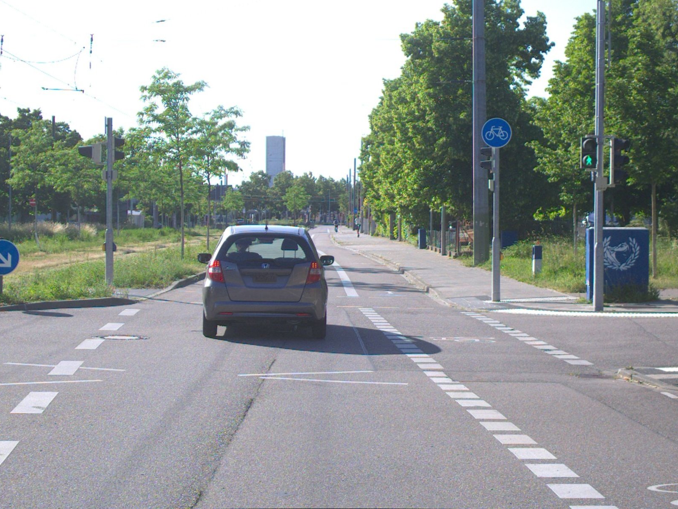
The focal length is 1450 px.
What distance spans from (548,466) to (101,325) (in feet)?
43.9

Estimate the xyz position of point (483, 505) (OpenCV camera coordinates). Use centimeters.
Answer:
(80, 138, 808)

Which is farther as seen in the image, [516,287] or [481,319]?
[516,287]

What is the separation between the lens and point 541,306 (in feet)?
93.3

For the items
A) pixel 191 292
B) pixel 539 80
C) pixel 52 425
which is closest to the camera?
pixel 52 425

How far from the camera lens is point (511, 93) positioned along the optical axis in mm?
54339

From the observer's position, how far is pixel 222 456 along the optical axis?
9649 mm

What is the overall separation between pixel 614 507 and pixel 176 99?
121 ft

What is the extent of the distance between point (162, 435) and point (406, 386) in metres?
4.17

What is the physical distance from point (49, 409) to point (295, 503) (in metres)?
4.64

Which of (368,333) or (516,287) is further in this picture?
(516,287)

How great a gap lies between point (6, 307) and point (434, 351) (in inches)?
331

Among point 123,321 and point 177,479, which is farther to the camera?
point 123,321

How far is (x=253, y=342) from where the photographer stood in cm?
1925

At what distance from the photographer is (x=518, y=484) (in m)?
8.80

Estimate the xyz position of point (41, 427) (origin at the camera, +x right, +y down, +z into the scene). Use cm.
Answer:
(-226, 131, 1103)

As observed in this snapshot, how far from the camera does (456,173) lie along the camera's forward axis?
56.2m

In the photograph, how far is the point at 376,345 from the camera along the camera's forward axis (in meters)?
19.2

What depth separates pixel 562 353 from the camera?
18387 millimetres

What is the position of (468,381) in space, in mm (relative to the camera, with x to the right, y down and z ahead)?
(1320, 1283, 14865)

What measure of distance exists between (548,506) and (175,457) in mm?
2759

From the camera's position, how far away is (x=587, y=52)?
215 feet

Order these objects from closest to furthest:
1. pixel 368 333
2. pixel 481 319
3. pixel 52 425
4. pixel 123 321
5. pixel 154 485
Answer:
pixel 154 485, pixel 52 425, pixel 368 333, pixel 123 321, pixel 481 319
